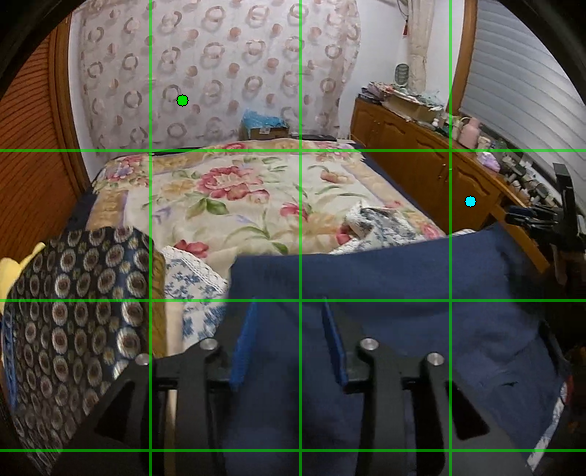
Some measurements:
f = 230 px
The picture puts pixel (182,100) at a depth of 127.2 centimetres.
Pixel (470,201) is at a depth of 98.3 centimetres.
